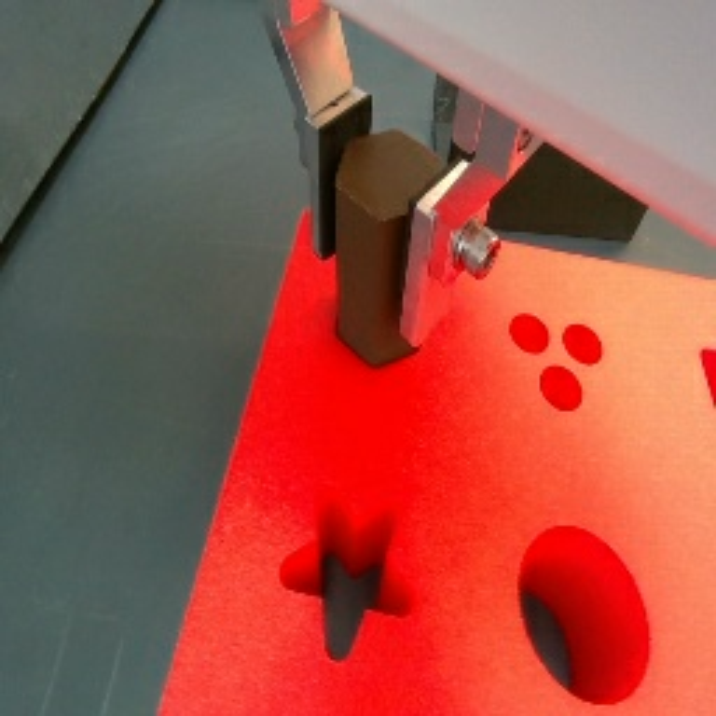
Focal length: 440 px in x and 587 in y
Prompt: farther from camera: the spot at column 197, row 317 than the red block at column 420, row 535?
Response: Yes

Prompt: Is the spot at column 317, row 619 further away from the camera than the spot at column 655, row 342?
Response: No

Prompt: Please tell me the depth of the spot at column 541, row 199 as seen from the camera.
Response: Approximately 9.9 inches

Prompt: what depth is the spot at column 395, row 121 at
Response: Approximately 12.6 inches

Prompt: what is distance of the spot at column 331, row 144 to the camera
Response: Approximately 5.2 inches

